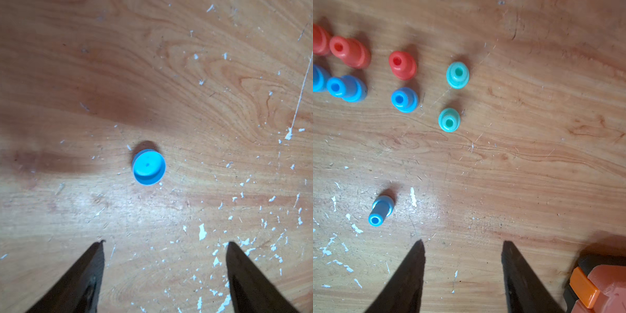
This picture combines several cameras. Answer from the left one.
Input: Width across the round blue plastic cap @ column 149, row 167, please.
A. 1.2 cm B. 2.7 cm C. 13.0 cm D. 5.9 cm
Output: B.
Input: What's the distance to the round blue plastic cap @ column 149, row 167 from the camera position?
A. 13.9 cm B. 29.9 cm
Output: A.
